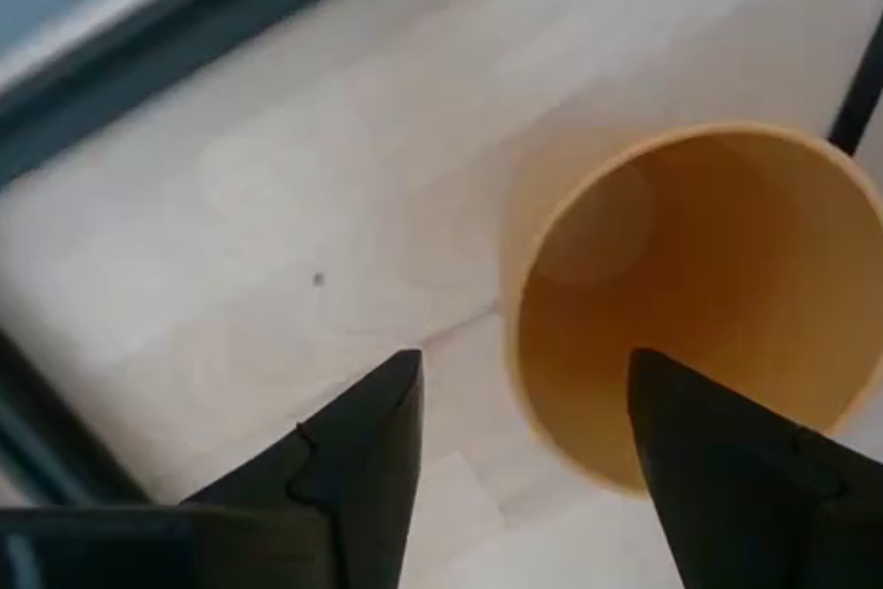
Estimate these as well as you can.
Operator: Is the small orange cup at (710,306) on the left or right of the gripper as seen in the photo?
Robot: Right!
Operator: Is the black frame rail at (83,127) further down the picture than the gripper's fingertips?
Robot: No.
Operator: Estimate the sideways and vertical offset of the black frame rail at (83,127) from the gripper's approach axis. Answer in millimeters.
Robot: The gripper should go 125 millimeters to the left and 34 millimeters up.
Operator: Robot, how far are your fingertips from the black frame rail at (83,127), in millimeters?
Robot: Distance is 156 millimeters.
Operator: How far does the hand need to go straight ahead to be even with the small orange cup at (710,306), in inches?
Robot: About 2.6 inches.
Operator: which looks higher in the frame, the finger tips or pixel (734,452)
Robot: The finger tips are higher in the frame.
